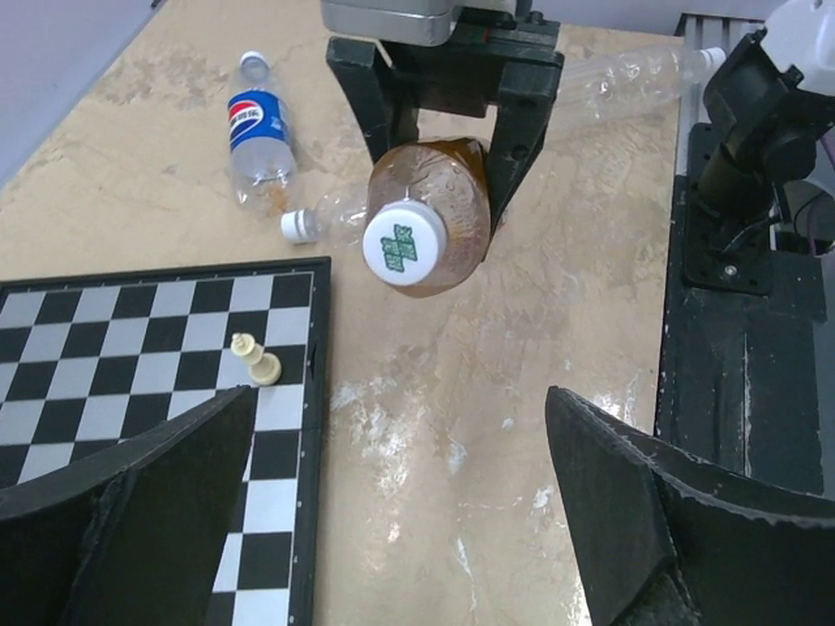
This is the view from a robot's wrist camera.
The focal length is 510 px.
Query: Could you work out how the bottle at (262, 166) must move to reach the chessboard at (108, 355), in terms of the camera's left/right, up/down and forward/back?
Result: 10.7cm to the left / 17.9cm down / 7.0cm back
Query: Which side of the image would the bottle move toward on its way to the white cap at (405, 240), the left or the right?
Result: right
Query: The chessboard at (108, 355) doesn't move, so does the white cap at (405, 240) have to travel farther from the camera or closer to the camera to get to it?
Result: farther
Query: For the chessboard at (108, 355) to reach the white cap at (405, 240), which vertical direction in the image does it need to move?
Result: up
